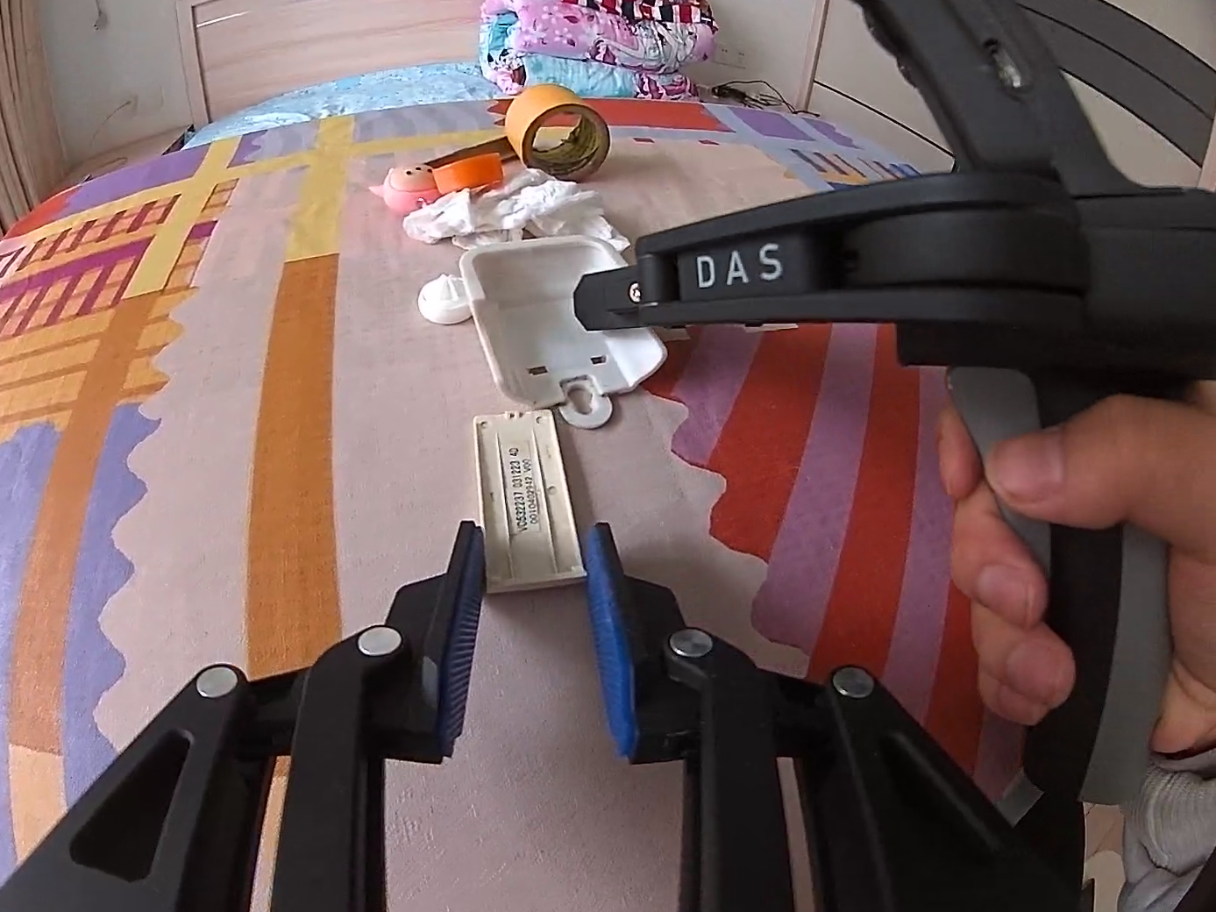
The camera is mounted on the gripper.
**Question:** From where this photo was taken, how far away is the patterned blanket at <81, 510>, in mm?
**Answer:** 125 millimeters

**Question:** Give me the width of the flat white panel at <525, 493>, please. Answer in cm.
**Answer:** 2.4 centimeters

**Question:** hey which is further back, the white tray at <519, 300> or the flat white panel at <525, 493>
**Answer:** The white tray

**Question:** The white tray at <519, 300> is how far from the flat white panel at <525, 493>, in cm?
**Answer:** 7.0 centimeters

